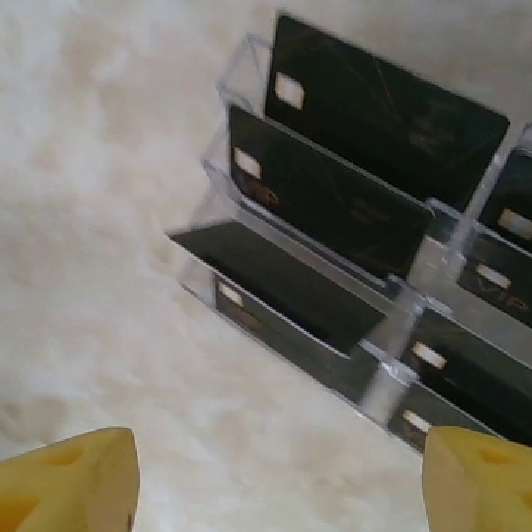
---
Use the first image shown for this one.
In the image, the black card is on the right.
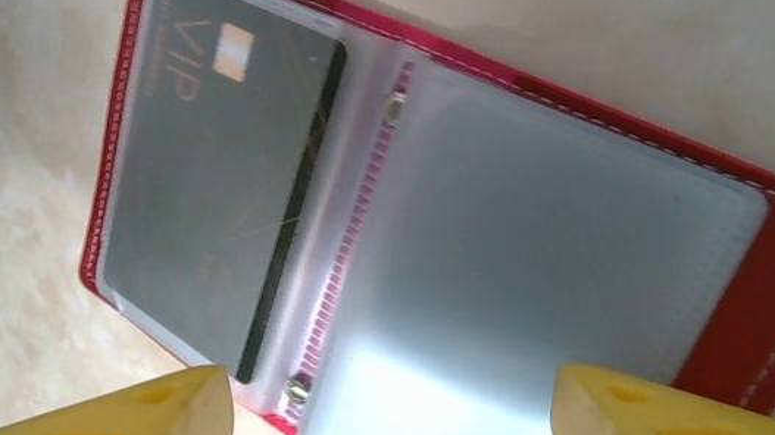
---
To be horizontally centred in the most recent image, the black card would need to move right.
